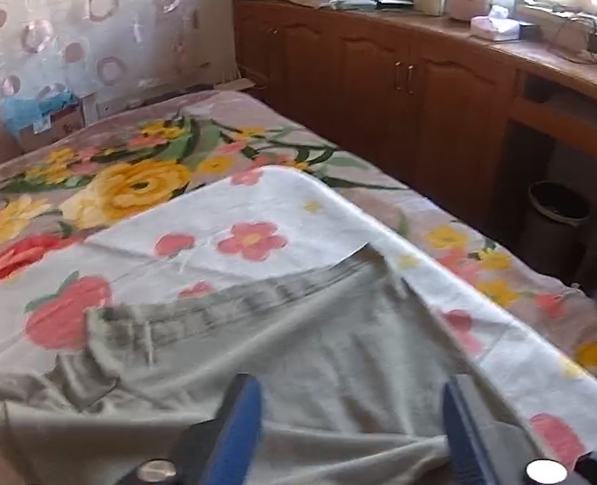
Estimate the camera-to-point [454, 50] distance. 1.20 metres.
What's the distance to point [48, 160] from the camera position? 1.13 metres.
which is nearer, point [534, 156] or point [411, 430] Point [411, 430].
